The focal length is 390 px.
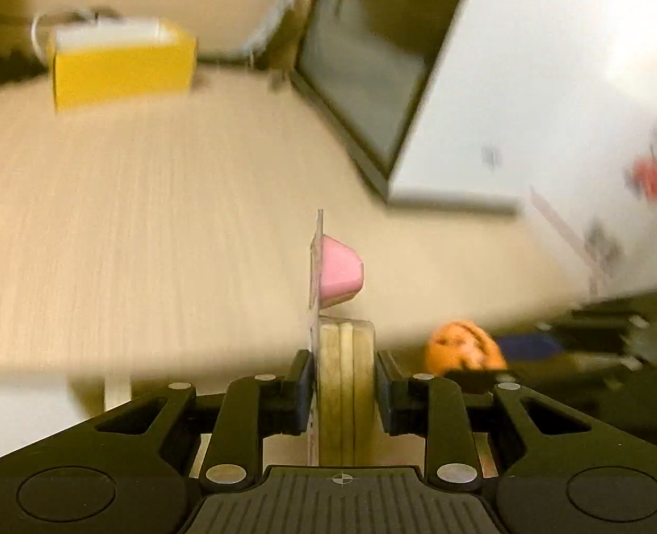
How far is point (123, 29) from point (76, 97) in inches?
7.22

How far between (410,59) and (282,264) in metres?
0.199

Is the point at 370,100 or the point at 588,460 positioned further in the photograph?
the point at 370,100

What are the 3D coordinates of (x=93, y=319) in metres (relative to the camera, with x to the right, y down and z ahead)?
(-0.144, 0.032, 0.207)

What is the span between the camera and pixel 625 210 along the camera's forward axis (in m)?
0.309

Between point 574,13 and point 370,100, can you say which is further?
point 370,100

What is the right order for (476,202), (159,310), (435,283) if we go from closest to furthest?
(159,310)
(435,283)
(476,202)

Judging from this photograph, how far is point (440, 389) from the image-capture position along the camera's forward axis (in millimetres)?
92

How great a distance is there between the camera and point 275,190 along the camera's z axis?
0.339m

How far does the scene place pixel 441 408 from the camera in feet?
0.270

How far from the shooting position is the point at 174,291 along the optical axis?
23.9 cm

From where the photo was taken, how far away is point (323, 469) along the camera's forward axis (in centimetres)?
6.3

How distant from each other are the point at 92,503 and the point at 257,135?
406 millimetres

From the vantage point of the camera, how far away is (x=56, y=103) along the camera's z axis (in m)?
0.346

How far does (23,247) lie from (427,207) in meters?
0.352

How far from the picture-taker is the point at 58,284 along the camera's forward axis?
0.215 meters

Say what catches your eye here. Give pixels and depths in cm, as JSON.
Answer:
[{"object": "yellow box", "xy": [123, 64], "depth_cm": 36.8}, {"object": "light wooden table", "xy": [130, 213], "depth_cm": 27.6}, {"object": "dark screen", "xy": [365, 50], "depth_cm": 35.9}, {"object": "blister pack", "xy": [340, 370], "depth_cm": 12.3}, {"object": "large white box", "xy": [575, 76], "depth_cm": 28.4}]

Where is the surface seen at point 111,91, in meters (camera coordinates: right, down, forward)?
(-0.262, -0.209, 0.382)
